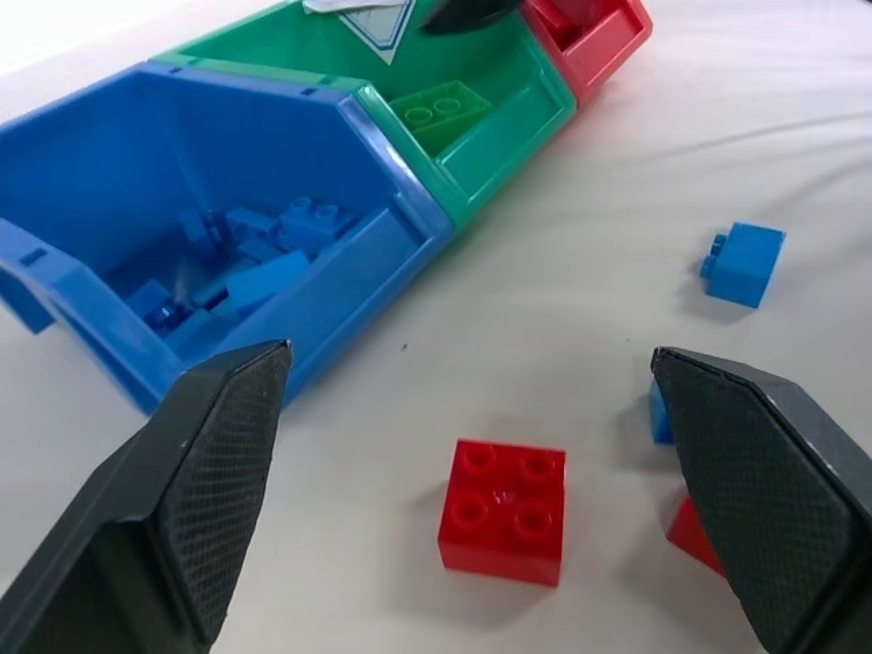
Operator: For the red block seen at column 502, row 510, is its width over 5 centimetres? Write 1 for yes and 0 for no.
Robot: 0
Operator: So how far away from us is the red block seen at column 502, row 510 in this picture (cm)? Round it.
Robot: 14 centimetres from the camera.
